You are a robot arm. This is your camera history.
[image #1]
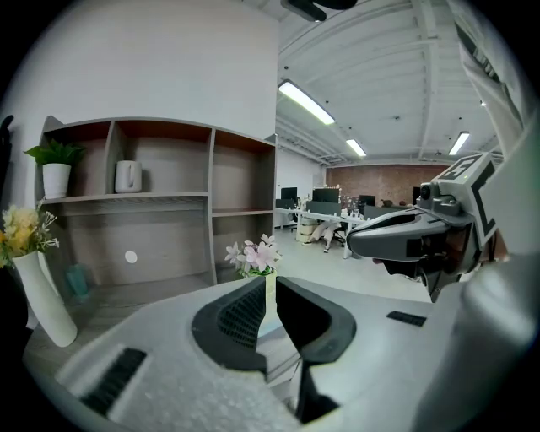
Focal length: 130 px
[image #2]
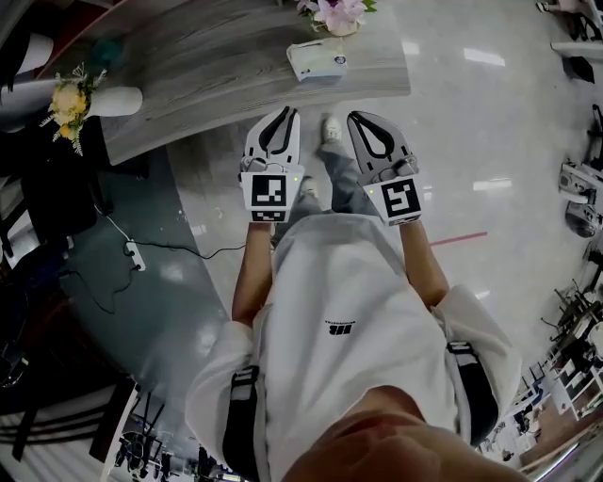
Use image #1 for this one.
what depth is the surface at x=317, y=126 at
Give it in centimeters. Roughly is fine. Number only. 257
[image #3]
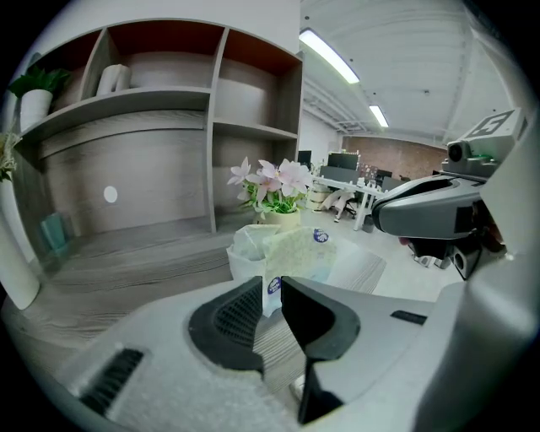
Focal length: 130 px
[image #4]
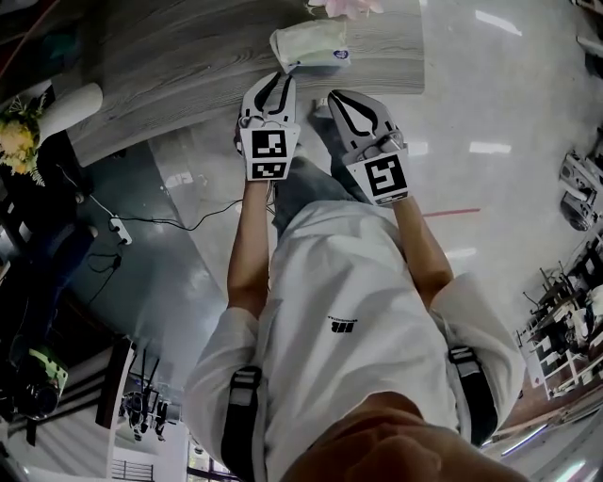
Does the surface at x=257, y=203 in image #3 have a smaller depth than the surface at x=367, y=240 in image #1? no
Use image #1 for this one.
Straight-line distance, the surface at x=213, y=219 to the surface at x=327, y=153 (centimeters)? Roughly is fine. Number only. 467
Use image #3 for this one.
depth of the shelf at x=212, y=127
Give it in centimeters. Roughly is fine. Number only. 22
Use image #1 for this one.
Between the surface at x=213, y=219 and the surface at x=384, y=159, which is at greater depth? surface at x=384, y=159
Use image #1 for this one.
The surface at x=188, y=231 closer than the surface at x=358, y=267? yes
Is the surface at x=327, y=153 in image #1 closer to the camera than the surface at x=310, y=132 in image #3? no
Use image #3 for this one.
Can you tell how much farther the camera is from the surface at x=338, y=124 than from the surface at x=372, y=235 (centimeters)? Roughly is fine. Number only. 165
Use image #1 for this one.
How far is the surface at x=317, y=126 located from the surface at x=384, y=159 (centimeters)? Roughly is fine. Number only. 299
